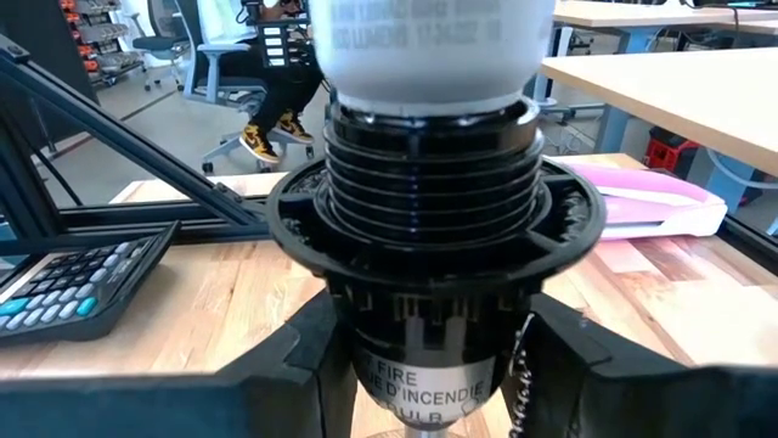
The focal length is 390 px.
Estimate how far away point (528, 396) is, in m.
0.077
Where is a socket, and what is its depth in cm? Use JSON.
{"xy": [434, 257], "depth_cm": 6.4}
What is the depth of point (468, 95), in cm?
5.9
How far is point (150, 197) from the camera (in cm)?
43.1
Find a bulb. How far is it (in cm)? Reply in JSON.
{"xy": [428, 48], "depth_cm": 5.5}
